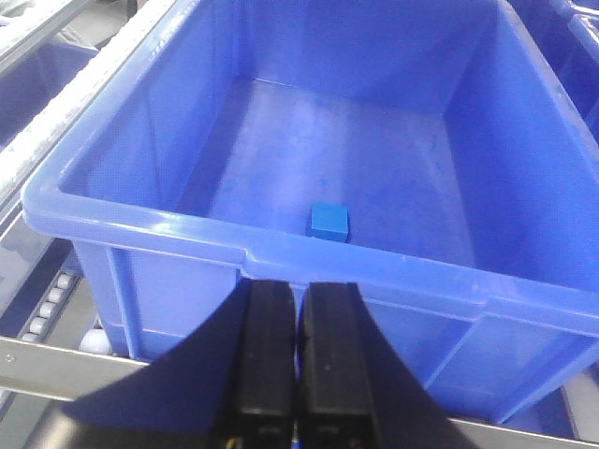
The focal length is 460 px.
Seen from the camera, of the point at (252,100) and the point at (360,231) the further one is the point at (252,100).
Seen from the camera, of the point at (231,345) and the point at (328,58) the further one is the point at (328,58).
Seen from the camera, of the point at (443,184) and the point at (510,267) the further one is the point at (443,184).
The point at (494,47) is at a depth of 54 cm.
